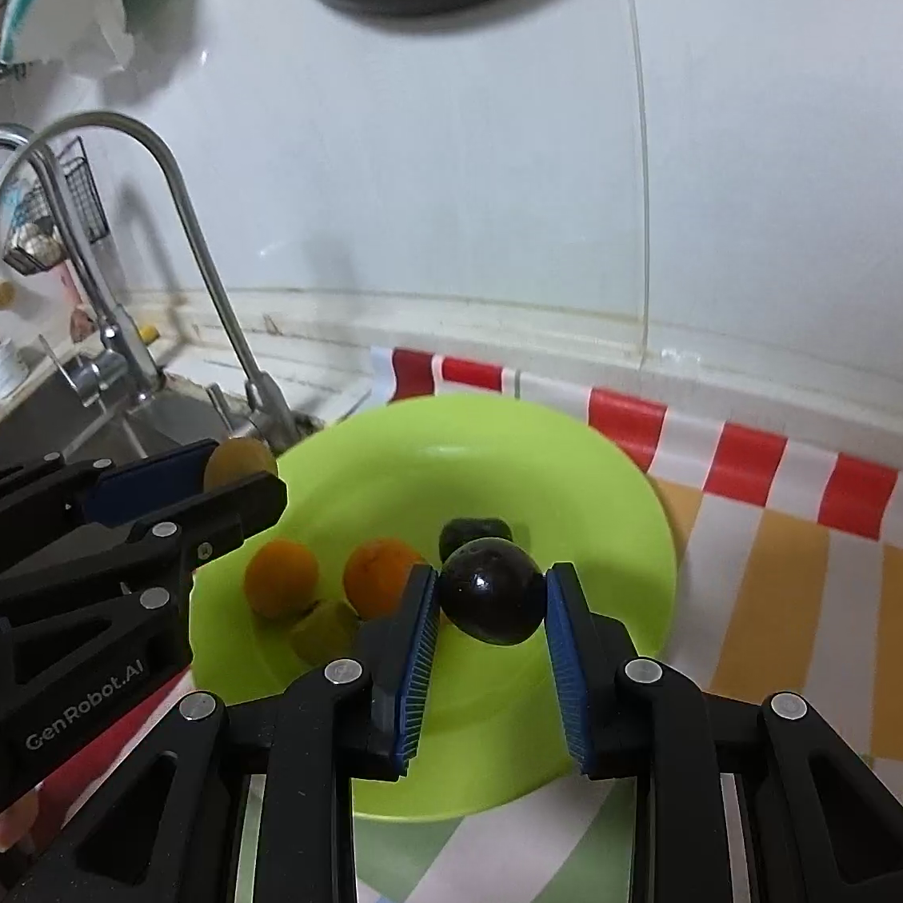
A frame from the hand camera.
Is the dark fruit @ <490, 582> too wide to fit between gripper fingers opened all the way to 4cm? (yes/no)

no

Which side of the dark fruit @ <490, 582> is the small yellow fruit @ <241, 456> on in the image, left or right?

left

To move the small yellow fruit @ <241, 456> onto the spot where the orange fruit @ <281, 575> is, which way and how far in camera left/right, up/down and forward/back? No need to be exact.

right 0cm, down 5cm, forward 3cm

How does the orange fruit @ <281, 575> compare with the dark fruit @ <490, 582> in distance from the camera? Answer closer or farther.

farther

